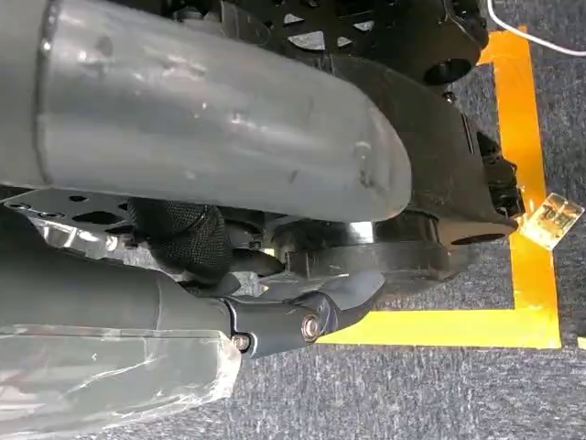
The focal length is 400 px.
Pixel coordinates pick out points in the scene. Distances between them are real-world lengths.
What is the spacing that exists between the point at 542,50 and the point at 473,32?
481 mm

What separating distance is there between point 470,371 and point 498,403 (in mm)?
60

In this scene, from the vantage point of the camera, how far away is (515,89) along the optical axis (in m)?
0.739

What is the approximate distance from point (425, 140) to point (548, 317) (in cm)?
54.5

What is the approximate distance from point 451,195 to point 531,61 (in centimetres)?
64.4

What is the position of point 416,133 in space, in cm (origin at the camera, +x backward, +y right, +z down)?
(-24.8, 7.6, -5.3)

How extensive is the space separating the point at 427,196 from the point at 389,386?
0.571 m

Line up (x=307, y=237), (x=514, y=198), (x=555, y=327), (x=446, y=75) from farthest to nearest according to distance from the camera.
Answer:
(x=555, y=327), (x=446, y=75), (x=514, y=198), (x=307, y=237)

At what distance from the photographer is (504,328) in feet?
2.171

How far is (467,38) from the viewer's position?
37.1 centimetres

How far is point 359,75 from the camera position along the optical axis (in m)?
0.226

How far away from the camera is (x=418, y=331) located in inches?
28.03

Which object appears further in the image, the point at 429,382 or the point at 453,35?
the point at 429,382

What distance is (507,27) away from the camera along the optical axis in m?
0.766

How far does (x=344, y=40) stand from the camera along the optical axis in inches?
13.51

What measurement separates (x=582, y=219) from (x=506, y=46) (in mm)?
351

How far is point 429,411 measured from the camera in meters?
0.677

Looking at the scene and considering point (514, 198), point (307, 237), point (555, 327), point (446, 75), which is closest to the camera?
point (307, 237)

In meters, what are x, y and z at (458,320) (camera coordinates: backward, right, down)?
(-0.691, 0.284, 0.173)

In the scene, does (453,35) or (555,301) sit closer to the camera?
(453,35)

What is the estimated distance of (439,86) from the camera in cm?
44.8

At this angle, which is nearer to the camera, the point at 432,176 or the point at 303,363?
the point at 432,176

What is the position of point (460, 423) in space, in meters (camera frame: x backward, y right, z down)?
(-0.656, 0.274, 0.336)
